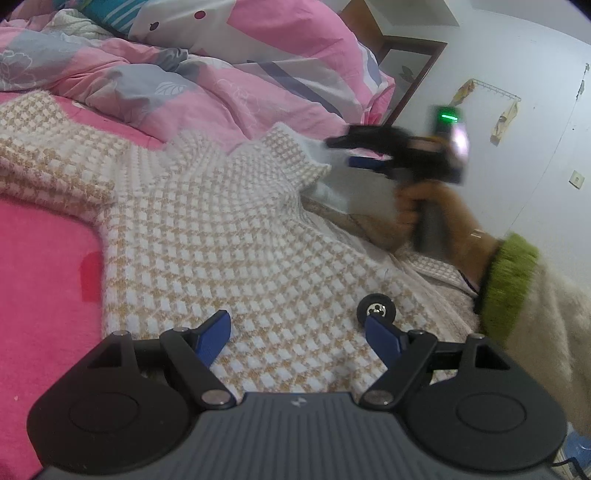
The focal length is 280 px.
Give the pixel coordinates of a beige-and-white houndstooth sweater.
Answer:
(229,236)

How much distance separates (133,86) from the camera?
12.42 inches

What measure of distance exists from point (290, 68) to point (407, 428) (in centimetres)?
62.6

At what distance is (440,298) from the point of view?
16.22 inches

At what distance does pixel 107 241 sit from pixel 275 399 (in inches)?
5.26

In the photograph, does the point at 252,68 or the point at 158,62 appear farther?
the point at 252,68

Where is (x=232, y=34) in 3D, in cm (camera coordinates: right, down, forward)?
(-13.2, -43.7, 41.8)

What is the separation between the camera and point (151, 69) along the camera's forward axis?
35.5 centimetres

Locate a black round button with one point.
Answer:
(377,310)

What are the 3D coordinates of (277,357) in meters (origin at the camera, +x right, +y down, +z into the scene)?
(-0.011, 0.061, 0.146)

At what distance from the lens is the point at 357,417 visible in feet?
0.176

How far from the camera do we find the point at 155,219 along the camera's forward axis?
0.172 meters

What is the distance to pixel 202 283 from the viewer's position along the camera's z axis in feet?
0.521

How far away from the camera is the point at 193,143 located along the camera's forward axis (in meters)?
0.288

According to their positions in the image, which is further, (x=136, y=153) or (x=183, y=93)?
(x=183, y=93)

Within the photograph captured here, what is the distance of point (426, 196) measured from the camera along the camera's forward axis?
277mm

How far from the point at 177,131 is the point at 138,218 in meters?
0.245

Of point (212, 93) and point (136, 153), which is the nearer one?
point (136, 153)

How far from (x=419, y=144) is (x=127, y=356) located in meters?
0.307
